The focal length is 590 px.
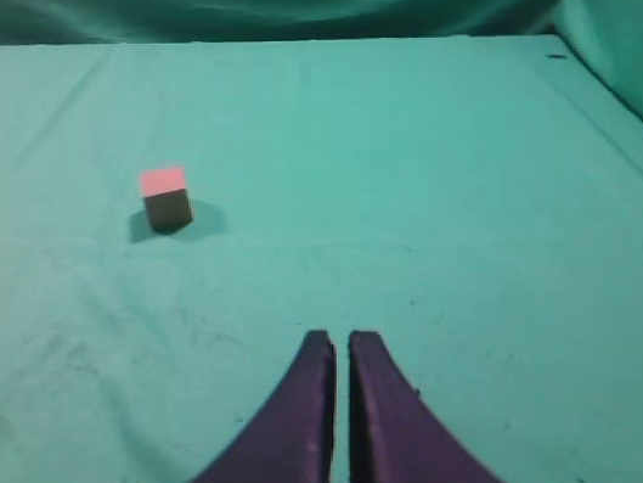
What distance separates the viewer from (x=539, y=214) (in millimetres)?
426

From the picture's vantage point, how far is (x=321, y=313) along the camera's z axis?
37.1cm

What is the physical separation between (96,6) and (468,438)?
2.114ft

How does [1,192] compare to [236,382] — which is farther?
[1,192]

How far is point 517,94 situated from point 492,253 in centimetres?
23.1

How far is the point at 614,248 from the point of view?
0.39 meters

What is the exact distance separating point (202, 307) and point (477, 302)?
17.1 cm

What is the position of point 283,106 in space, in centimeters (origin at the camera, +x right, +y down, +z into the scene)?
(-3.6, -13.1, 57.2)

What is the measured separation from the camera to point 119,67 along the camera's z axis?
660 mm

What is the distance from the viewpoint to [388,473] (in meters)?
0.07

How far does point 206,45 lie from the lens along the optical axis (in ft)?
2.27

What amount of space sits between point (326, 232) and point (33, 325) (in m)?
0.20

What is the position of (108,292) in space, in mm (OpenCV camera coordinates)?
(-138, 33, 397)

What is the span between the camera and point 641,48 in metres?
0.51

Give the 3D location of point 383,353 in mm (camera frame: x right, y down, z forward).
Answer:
(11, 19, 103)

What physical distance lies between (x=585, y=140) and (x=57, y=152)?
17.91 inches

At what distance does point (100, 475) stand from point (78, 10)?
588mm

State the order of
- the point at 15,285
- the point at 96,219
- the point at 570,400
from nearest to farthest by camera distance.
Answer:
the point at 570,400 < the point at 15,285 < the point at 96,219

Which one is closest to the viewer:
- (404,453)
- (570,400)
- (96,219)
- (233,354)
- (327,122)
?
(404,453)

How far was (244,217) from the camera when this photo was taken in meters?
0.45

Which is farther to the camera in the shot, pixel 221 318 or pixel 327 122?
pixel 327 122

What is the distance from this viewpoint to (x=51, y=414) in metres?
0.33

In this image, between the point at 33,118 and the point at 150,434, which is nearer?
the point at 150,434
